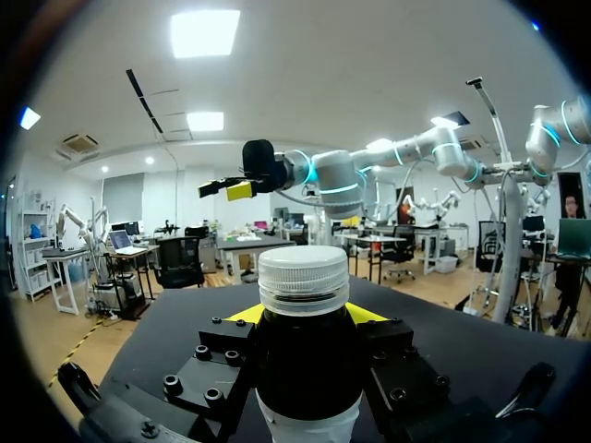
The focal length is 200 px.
What's the camera depth reading for the point at (433, 293)?
Options: 2.18 m | 3.61 m
2.18 m

Find the depth of the point at (420, 145).
Options: 1.93 m | 1.03 m | 0.55 m
0.55 m

Give the depth of the cap at (303, 276) relative to the camera.
Options: 0.78 m | 0.18 m | 0.37 m | 0.08 m
0.08 m

How distant is the point at (173, 118) from the cap at (303, 276)?
Options: 4.41 m | 2.60 m
2.60 m

is the point at (392, 79) more distant from the lens than the point at (358, 204)
Options: Yes | No
Yes

Of the two, the point at (173, 118) and the point at (150, 149), which is closest to the camera?
Options: the point at (150, 149) | the point at (173, 118)
the point at (173, 118)

